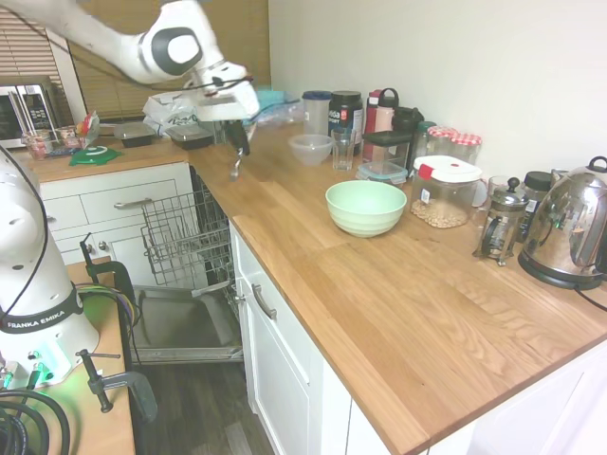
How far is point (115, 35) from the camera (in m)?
0.741
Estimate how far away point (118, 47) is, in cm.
74.9
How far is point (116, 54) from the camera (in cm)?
74.9
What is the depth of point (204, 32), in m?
0.769
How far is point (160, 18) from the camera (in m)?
0.726
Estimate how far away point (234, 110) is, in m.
0.843
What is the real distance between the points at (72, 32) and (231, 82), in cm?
29.4
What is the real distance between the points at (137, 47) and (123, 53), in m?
0.048
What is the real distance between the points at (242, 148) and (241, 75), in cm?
18.3
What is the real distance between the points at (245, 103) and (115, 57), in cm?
27.2
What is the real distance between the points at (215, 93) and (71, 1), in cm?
30.6
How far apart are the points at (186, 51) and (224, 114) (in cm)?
17.1
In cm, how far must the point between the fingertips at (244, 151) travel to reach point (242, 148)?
2.1
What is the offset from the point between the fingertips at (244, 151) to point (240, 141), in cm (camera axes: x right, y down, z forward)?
-0.4, -1.7, -3.3
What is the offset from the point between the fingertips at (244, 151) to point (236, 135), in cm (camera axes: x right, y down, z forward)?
-1.2, -3.1, -4.1
